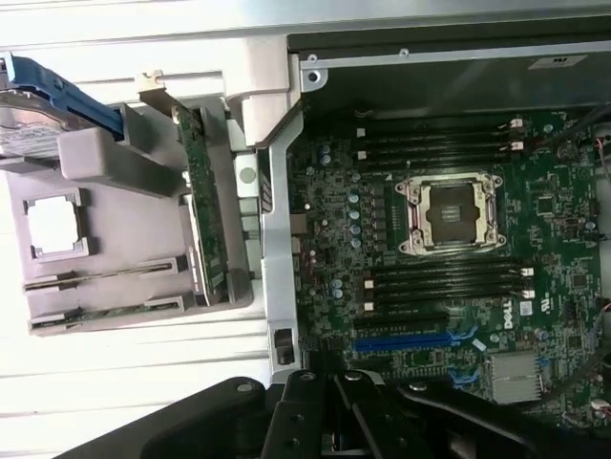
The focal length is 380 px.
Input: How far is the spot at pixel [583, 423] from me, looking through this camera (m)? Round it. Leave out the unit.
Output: 0.36
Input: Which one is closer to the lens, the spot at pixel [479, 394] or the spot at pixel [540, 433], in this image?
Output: spot at pixel [540, 433]
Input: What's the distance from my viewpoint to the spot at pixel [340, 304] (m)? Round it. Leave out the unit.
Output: 0.36
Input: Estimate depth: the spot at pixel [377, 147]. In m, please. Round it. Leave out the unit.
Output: 0.35
